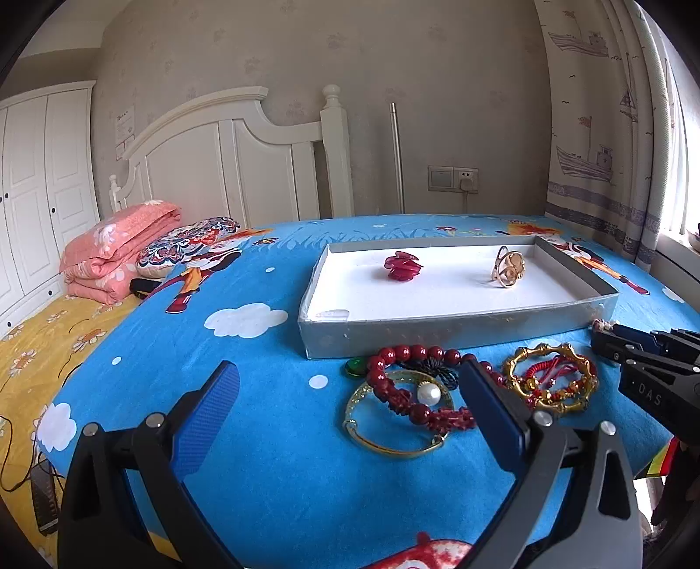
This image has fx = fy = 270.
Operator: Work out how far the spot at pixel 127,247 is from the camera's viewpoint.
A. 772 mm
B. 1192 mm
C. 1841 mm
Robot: A. 772 mm
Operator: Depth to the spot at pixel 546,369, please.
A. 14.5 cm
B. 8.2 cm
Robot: A. 14.5 cm
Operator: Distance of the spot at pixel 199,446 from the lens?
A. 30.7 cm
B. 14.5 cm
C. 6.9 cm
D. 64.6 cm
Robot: C. 6.9 cm
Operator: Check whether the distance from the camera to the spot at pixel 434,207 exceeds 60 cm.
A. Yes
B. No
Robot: A. Yes
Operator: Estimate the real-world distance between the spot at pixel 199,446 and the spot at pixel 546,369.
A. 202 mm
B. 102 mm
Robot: A. 202 mm
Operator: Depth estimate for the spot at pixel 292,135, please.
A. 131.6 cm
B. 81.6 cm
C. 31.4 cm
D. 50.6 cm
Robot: B. 81.6 cm
